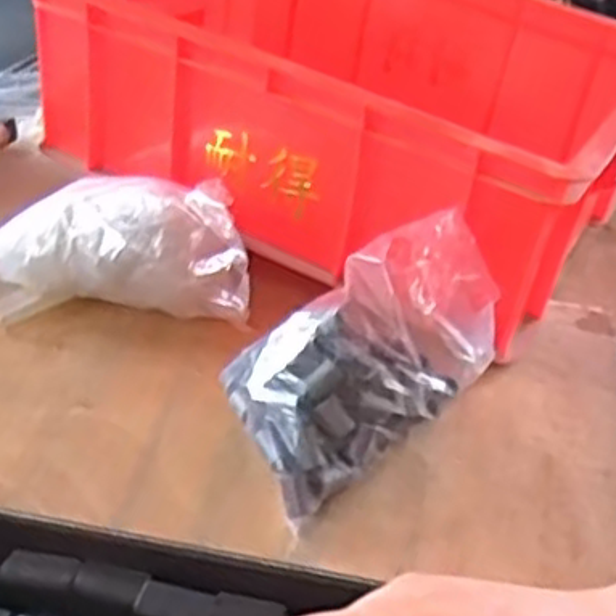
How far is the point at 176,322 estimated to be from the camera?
58.3 cm

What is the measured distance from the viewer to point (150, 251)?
545 mm

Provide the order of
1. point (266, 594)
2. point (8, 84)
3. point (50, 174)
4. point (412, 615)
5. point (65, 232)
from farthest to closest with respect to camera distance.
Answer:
point (8, 84) → point (50, 174) → point (65, 232) → point (266, 594) → point (412, 615)

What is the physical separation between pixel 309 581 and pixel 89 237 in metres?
0.25

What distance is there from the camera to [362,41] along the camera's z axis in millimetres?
799

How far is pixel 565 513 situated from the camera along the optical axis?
1.571 feet

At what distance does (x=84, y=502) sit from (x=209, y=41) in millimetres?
274

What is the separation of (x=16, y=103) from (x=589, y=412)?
523mm

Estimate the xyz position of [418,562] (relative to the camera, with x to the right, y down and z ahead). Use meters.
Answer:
(0.053, 0.119, 0.446)

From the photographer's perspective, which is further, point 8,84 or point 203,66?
point 8,84

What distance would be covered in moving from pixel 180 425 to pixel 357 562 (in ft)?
0.43

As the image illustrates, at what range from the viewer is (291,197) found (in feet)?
1.93

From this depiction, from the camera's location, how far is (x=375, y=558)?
1.460 feet

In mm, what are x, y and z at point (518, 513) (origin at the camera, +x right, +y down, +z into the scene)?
(107, 104, 476)

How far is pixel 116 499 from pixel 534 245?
0.866ft

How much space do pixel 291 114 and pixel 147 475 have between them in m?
0.22

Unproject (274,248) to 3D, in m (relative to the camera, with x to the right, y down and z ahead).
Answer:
(-0.022, -0.040, 0.614)

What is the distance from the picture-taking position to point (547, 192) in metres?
0.49

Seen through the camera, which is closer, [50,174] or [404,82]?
[50,174]

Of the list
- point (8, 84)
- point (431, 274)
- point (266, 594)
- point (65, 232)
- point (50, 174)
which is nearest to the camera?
point (266, 594)

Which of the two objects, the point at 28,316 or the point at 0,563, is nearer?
the point at 0,563

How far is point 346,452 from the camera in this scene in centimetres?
46.5

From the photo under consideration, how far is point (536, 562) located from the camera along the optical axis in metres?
0.45
